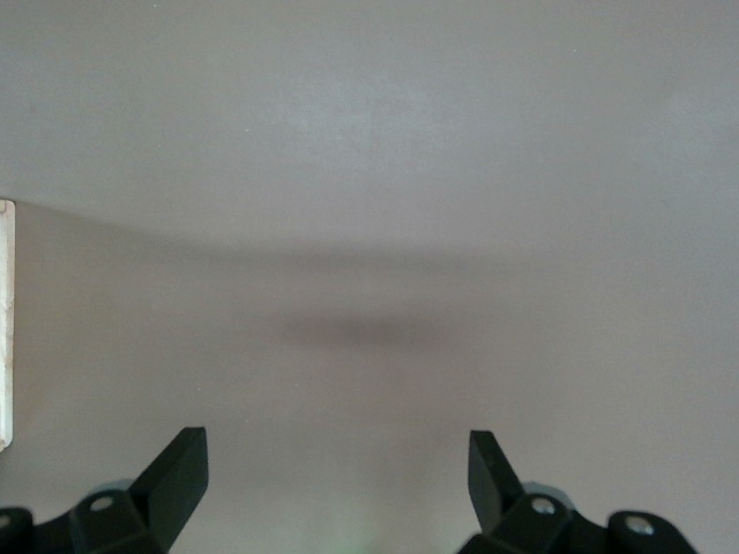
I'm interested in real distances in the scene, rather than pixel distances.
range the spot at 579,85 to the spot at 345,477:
570mm
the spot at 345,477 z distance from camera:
628mm
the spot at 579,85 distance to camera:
519mm
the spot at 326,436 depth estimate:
613mm
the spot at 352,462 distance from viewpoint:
622mm
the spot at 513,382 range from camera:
599mm
